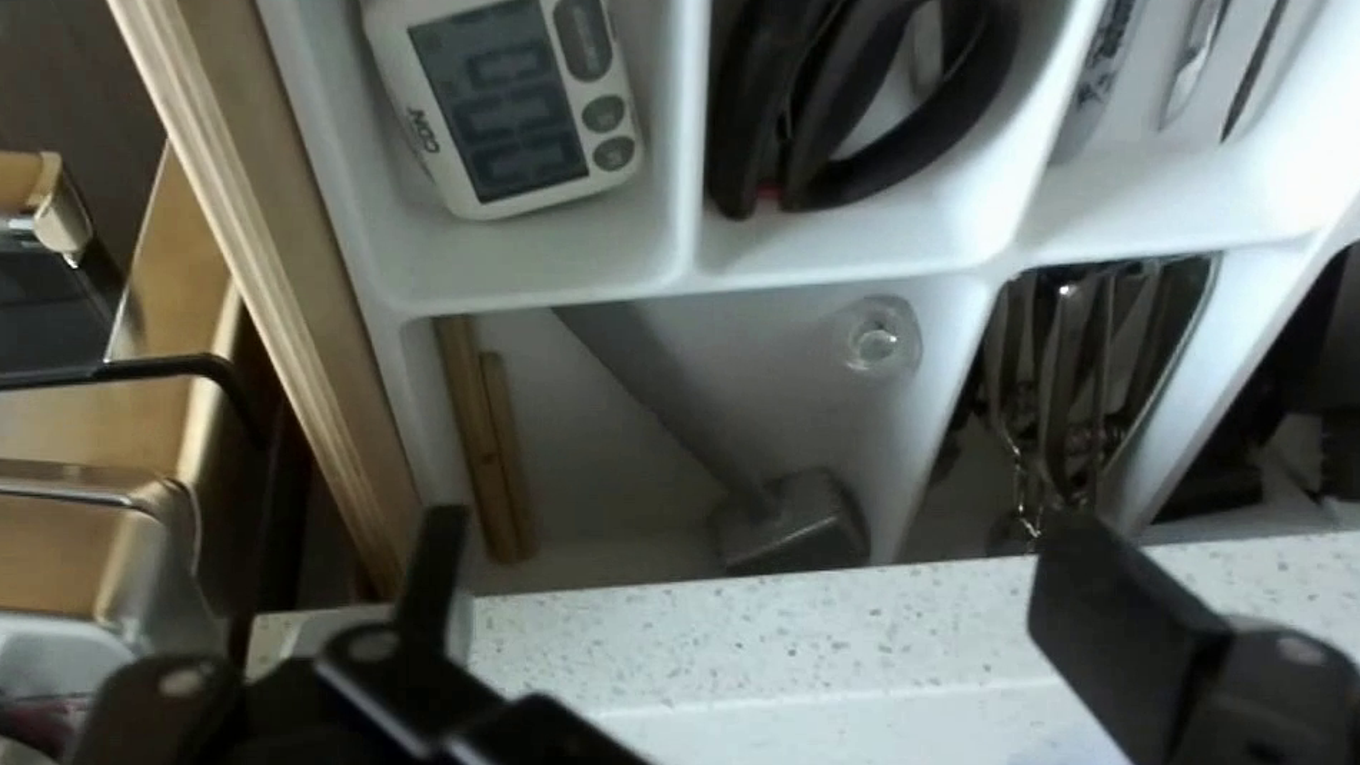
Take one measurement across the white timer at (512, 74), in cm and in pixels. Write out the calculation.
Physical span ~ 6.4 cm
Endpoints: (392, 107), (618, 45)
Span in the image = sqrt((618 - 392)**2 + (107 - 45)**2) = 234 px
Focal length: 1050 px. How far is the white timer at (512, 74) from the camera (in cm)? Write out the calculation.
Depth = focal length * physical span / span in the image = 1050 * 6.4 / 234 = 28.7 cm
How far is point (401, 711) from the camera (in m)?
0.10
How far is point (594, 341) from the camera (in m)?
0.39
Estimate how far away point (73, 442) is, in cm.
29.0
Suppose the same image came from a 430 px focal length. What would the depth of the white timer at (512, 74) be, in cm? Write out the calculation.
Depth = focal length * physical span / span in the image = 430 * 6.4 / 234 = 11.8 cm
